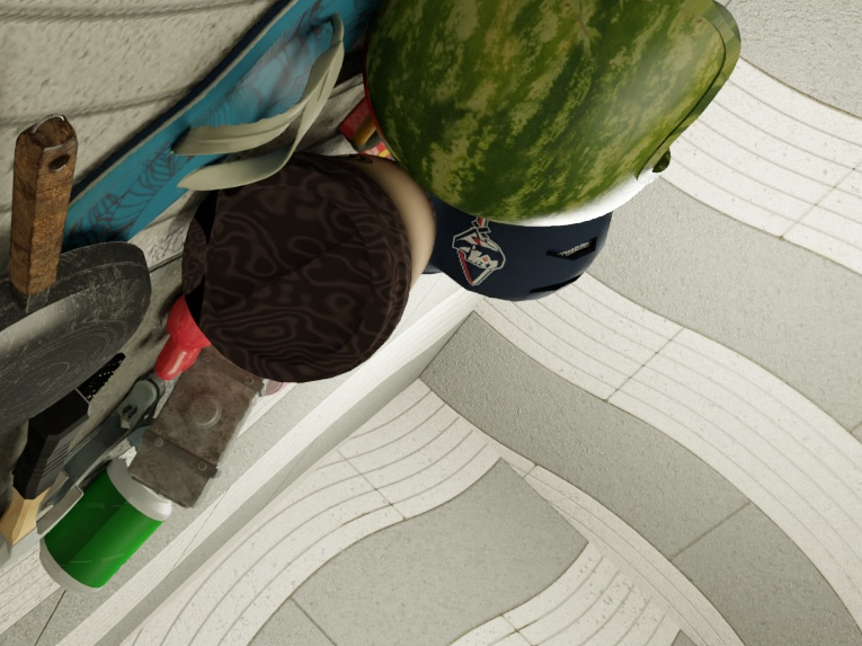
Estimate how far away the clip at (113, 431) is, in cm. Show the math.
Edges: (163, 381), (48, 506)
True span across the view: about 17.0 cm
Span in pixels = sqrt((163 - 48)^2 + (506 - 381)^2) = 170 px
Focal length: about 1030 px
Distance from the camera = focal length * true span / span in pixels = 1030 * 17.0 / 170 = 103.0 cm
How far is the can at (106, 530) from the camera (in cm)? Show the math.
Edges: (143, 484), (54, 580)
True span across the view: about 14.3 cm
Span in pixels = sqrt((143 - 54)^2 + (580 - 484)^2) = 131 px
Distance from the camera = focal length * true span / span in pixels = 1030 * 14.3 / 131 = 112.4 cm
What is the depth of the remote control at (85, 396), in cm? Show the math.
Edges: (28, 432), (125, 357)
True span across the view: about 10.4 cm
Span in pixels = sqrt((125 - 28)^2 + (432 - 357)^2) = 123 px
Distance from the camera = focal length * true span / span in pixels = 1030 * 10.4 / 123 = 87.1 cm
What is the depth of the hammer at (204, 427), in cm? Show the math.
Edges: (234, 365), (156, 492)
True span across the view: about 16.4 cm
Span in pixels = sqrt((234 - 156)^2 + (492 - 365)^2) = 149 px
Distance from the camera = focal length * true span / span in pixels = 1030 * 16.4 / 149 = 113.4 cm
